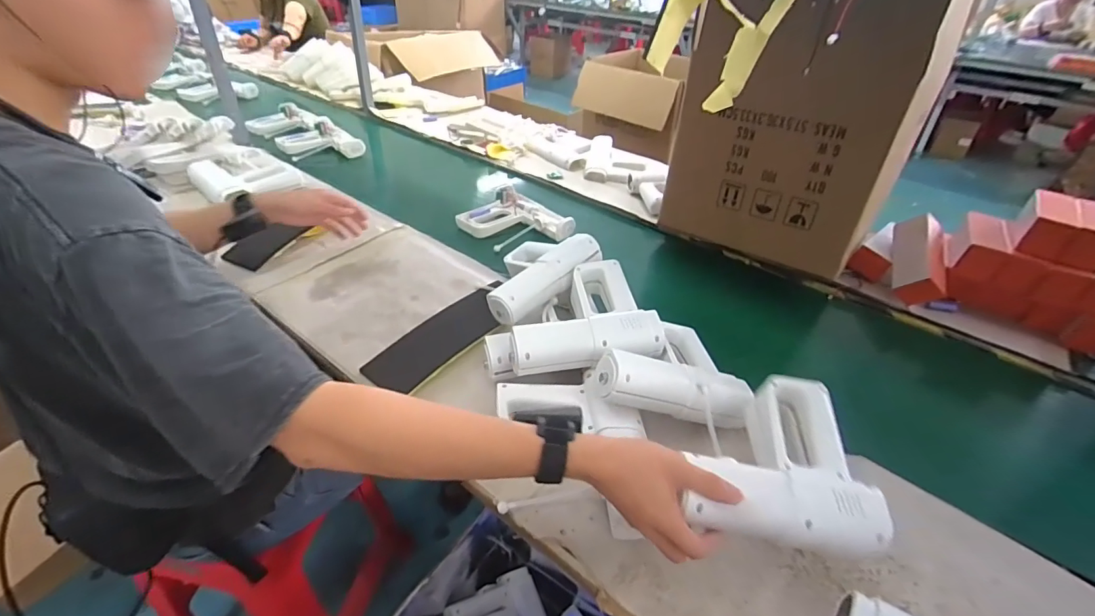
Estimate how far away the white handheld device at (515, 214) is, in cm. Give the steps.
Opposite edges: (454, 218), (575, 221)
True size ≈ 26.5 cm
Size in pixels = √((575 − 454)² + (221 − 218)²) = 121 px
Focal length ≈ 480 px
Depth = focal length × true size ÷ size in pixels = 480 × 26.5 ÷ 121 = 105.1 cm
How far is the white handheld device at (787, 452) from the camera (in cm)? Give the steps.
Opposite edges: (683, 508), (888, 508)
True size ≈ 21.6 cm
Size in pixels = 888 − 683 = 205 px
Depth = focal length × true size ÷ size in pixels = 480 × 21.6 ÷ 205 = 50.6 cm
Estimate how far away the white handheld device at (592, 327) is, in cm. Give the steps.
Opposite edges: (510, 346), (662, 322)
True size ≈ 22.4 cm
Size in pixels = √((662 − 510)² + (346 − 322)²) = 154 px
Depth = focal length × true size ÷ size in pixels = 480 × 22.4 ÷ 154 = 69.8 cm
